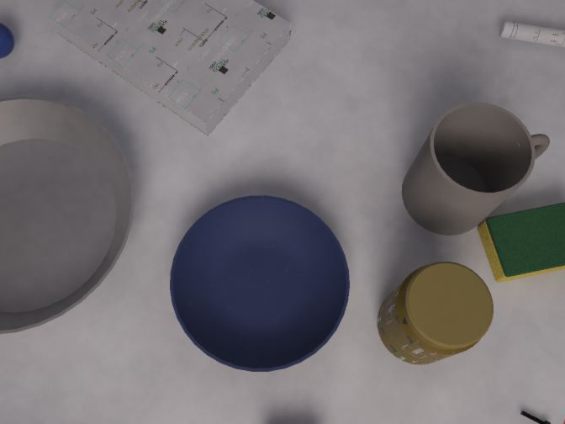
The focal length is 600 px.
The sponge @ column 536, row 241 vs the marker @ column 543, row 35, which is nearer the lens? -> The sponge
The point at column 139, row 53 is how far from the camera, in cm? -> About 63.0 cm
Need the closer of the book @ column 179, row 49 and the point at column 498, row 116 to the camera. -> The point at column 498, row 116
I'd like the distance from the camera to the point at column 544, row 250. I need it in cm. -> About 57.3 cm
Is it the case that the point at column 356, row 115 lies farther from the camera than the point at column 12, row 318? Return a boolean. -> True
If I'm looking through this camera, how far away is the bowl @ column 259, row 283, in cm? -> About 57.8 cm
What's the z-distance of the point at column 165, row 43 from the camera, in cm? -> About 63.5 cm
